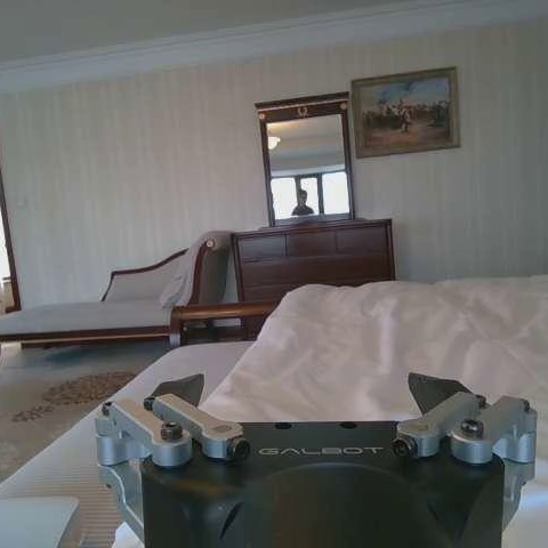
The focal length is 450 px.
The real width of the framed painting at (407, 113) is roughly 2.6 feet.
The dark wood dresser at (279, 259) lies at roughly 10.8 feet from the camera.
The camera is separated from the framed painting at (407, 113) by 11.6 feet.
